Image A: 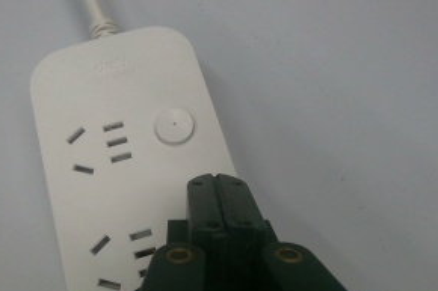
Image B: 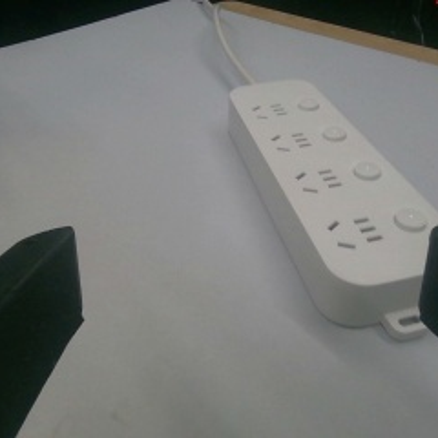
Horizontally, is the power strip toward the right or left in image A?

left

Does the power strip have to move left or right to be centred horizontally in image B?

left

